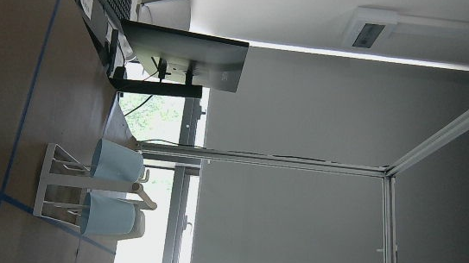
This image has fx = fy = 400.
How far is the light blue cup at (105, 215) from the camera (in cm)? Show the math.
Real span ≈ 9.5 cm
Edges: (82, 211), (133, 221)
Span in pixels = √((133 - 82)² + (221 - 211)²) = 52 px
Depth = focal length · real span / span in pixels = 400 · 9.5 / 52 = 73.1 cm
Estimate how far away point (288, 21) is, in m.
2.64
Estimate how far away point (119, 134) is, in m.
1.20
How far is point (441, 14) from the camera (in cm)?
241.2
